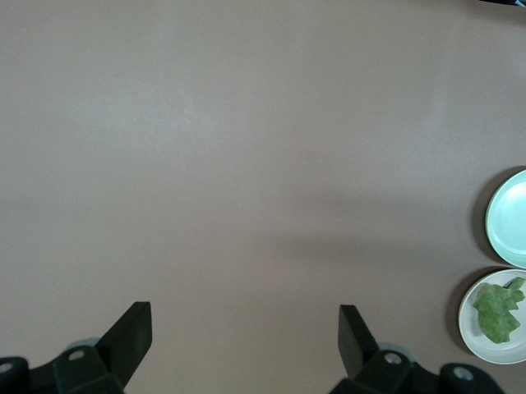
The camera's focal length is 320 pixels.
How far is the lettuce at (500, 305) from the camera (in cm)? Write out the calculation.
Actual size ≈ 10.7 cm
Edge pixels: (496, 285), (508, 341)
Size in pixels = sqrt((508 - 496)^2 + (341 - 285)^2) = 57 px
Depth = focal length * actual size / size in pixels = 320 * 10.7 / 57 = 60.1 cm
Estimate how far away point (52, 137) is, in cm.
58.9
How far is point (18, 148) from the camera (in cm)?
59.1
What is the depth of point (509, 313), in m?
0.61
